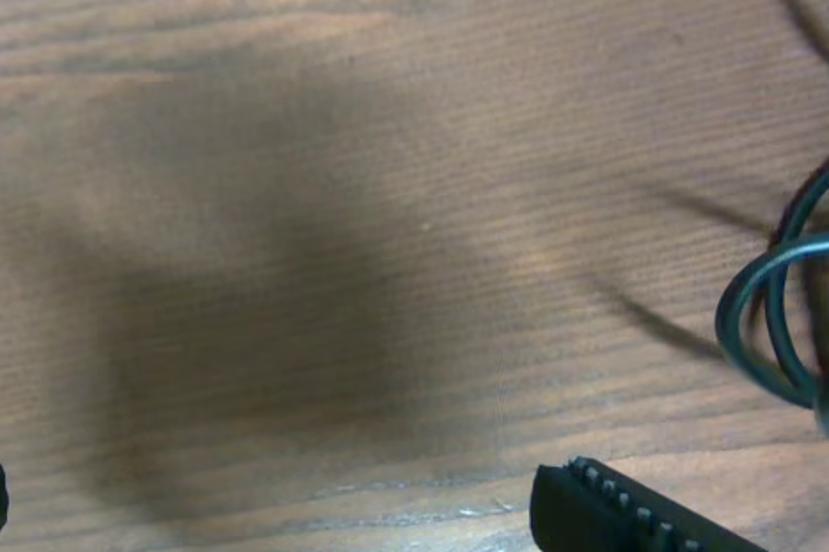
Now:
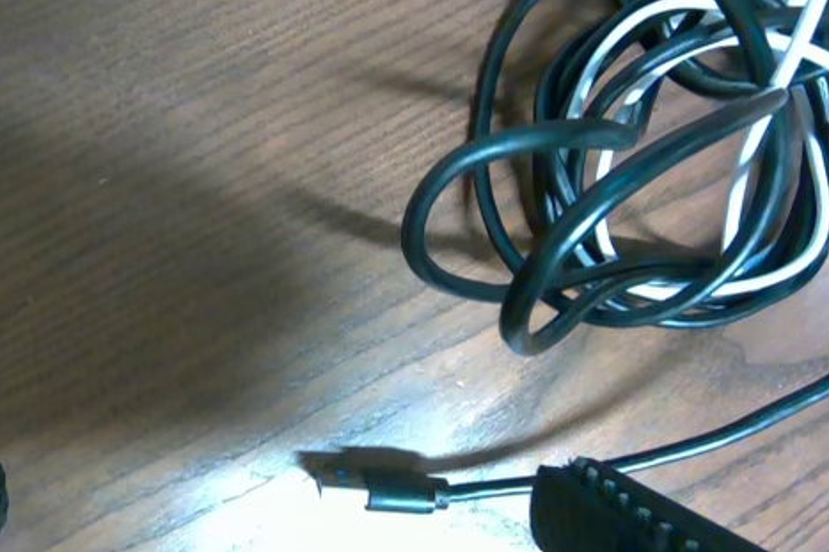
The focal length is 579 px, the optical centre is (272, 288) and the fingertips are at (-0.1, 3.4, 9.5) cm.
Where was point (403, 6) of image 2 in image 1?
[716, 144]
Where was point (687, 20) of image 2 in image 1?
out of view
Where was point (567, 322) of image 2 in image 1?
out of view
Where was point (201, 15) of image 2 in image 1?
[533, 122]
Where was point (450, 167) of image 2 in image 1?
[769, 262]
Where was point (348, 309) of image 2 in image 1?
[613, 385]
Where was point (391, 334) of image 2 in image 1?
[650, 420]
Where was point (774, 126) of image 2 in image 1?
out of view
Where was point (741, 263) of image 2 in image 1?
out of view
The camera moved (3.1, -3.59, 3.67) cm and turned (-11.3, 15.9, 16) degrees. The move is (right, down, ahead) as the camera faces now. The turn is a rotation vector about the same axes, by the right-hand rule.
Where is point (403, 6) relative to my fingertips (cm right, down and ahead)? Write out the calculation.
In image 1: (716, 144)
Lens distortion: too large to triangulate
Depth by eye ≈ 17.1 cm
Right of the camera = (x − centre x) × depth / focal length = (403 − 272) × 17.1 / 579 = 3.9 cm
Down from the camera = (y − centre y) × depth / focal length = (6 − 288) × 17.1 / 579 = -8.3 cm
Offset = (right, down, depth) − fingertips = (3.9, -8.3, 17.1) − (-0.1, 3.4, 9.5) = (4.0, -11.7, 7.6) cm
Between the fingers? no
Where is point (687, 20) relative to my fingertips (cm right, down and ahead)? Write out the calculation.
In image 1: out of view, so can't triangulate
Depth by eye ≈ 15.7 cm
Right of the camera ≈ 11.4 cm
Down from the camera ≈ -7.4 cm
Offset = (right, down, depth) − fingertips = (11.4, -7.4, 15.7) − (-0.1, 3.4, 9.5) = (11.5, -10.8, 6.2) cm
Between the fingers? no
